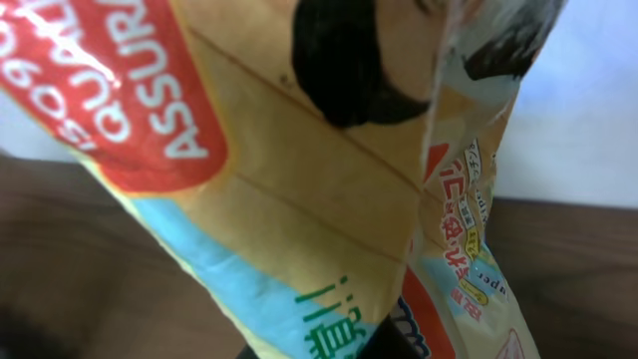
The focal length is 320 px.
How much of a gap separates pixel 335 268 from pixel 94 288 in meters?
0.459

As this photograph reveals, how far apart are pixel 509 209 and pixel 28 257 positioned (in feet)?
2.100

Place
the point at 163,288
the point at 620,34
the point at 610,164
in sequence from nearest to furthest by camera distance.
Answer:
the point at 620,34 < the point at 610,164 < the point at 163,288

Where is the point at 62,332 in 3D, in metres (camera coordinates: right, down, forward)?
(-0.298, 0.181, 0.376)

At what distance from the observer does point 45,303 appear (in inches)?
15.94

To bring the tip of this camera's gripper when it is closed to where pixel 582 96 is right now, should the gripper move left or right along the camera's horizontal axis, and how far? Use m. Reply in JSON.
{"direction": "right", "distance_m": 0.189}

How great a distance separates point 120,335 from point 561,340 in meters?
0.440

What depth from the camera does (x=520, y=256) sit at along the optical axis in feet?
1.065

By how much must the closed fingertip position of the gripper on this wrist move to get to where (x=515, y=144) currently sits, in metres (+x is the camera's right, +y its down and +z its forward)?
(0.172, -0.064, 0.182)

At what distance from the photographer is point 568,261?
1.029ft

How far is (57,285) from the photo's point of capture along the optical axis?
418mm

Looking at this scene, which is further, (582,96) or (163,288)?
(163,288)

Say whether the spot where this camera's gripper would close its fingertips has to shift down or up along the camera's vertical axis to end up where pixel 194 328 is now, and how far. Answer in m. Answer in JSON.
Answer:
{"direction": "down", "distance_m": 0.127}

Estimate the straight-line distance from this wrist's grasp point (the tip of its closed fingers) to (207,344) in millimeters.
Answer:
298

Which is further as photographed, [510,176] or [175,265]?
[175,265]

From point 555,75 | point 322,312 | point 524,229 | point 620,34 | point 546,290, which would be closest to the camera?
point 322,312

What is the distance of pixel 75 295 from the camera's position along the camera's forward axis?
0.403 m

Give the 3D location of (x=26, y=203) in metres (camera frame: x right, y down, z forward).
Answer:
(-0.484, 0.043, 0.535)

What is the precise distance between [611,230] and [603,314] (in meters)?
0.091

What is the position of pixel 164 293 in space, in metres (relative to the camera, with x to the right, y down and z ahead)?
(-0.178, 0.136, 0.379)

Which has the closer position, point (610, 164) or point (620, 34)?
point (620, 34)

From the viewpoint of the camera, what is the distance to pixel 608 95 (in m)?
0.221

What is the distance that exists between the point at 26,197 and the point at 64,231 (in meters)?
0.143

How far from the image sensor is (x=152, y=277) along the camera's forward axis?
1.300 ft

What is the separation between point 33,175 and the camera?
581mm

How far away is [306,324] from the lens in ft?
0.211
